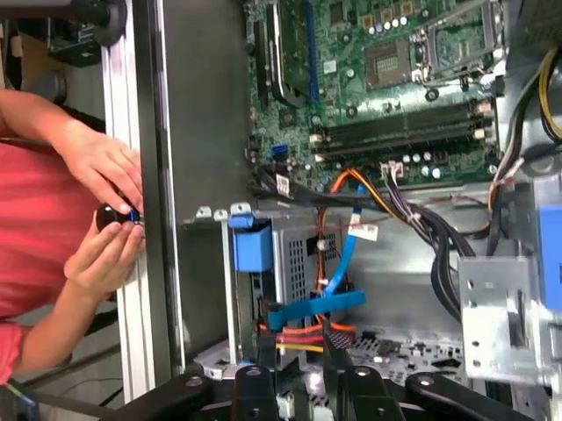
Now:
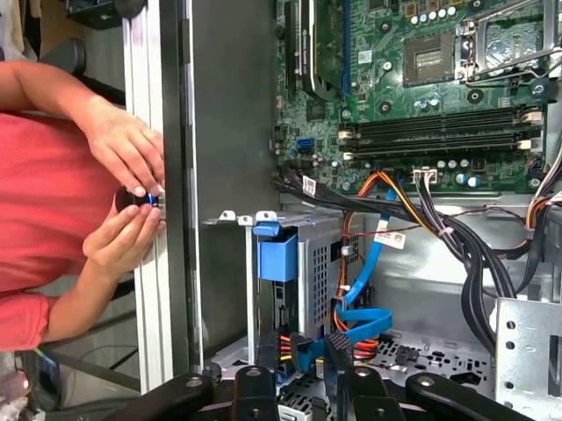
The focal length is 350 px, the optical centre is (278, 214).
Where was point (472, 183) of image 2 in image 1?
[437, 175]
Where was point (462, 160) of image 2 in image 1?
[425, 154]
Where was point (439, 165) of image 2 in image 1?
[404, 159]
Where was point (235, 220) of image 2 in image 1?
[211, 216]
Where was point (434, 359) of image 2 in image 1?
[415, 349]
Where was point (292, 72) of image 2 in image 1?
[263, 84]
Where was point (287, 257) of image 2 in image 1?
[262, 247]
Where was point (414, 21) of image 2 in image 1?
[371, 32]
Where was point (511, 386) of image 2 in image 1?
[477, 344]
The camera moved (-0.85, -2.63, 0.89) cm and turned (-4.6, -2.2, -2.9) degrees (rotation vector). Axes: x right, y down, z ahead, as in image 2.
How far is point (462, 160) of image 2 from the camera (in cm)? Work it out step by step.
In image 1: (425, 154)
Lens distortion: small
Corrected for the turn = (425, 154) rotated by (4.6, 2.2, 2.9) degrees = (447, 131)
Shift in y = 131 − 160 = -29 px
Pixels from centre = 131 − 214 = -83 px
Depth = (focal length × move down − pixels from centre × move ahead) ÷ shift = (350 × (-2.63) − (-83) × 0.89) ÷ (-29) = (-920.5 − (-73.87)) ÷ (-29) = -846.63 ÷ (-29) = 29.2 cm
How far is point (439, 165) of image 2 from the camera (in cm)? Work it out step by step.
In image 1: (404, 159)
Lens distortion: small
Corrected for the turn = (404, 159) rotated by (4.6, 2.2, 2.9) degrees = (425, 136)
Shift in y = 136 − 165 = -29 px
Pixels from centre = 136 − 214 = -78 px
Depth = (focal length × move down − pixels from centre × move ahead) ÷ shift = (350 × (-2.63) − (-78) × 0.89) ÷ (-29) = (-920.5 − (-69.42)) ÷ (-29) = -851.08 ÷ (-29) = 29.3 cm
